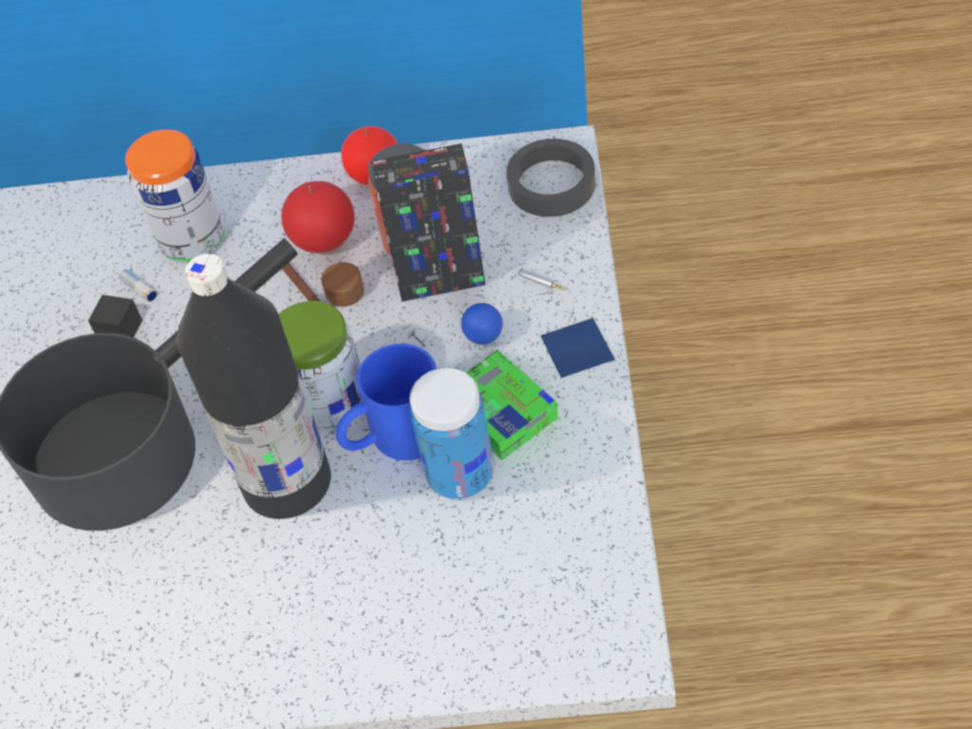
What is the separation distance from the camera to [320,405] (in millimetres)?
1346

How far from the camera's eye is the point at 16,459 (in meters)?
1.336

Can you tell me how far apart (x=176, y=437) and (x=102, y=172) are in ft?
2.701

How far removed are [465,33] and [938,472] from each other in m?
1.021

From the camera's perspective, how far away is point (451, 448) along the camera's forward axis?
1244 millimetres

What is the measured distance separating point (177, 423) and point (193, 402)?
0.098 metres

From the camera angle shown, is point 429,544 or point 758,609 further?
point 758,609

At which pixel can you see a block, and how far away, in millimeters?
(115, 316), 1452 millimeters

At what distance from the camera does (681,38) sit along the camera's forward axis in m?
2.887

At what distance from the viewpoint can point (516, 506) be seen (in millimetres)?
1307

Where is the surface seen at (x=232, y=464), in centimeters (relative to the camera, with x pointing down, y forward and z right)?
(9.1, 127.1, -23.2)

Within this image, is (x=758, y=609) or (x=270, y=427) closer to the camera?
(x=270, y=427)

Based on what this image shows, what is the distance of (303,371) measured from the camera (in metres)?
1.309

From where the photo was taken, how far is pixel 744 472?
7.337ft

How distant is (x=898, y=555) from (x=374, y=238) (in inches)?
41.12

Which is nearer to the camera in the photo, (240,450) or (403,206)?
(240,450)

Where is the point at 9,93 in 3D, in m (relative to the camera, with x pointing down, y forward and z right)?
(-0.369, 1.897, -0.649)

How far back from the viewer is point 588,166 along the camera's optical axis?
153.5 centimetres
